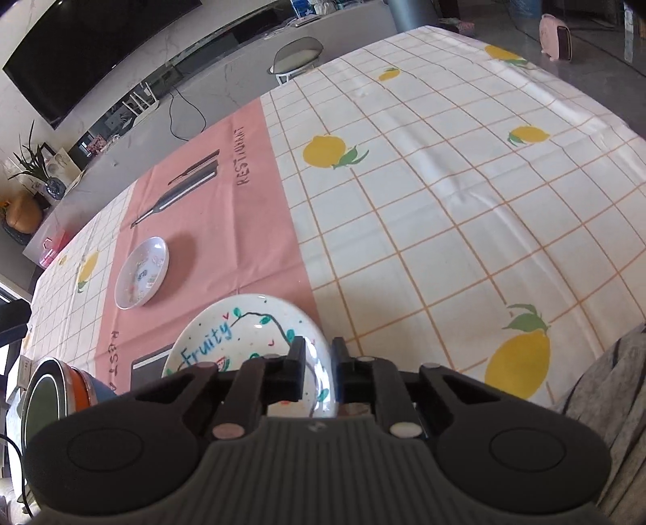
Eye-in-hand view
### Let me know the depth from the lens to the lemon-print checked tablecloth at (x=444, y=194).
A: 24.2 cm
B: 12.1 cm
A

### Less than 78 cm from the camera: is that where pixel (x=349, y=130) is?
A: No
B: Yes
B

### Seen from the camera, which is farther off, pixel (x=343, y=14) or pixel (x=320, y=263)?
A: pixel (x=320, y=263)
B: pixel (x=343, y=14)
B

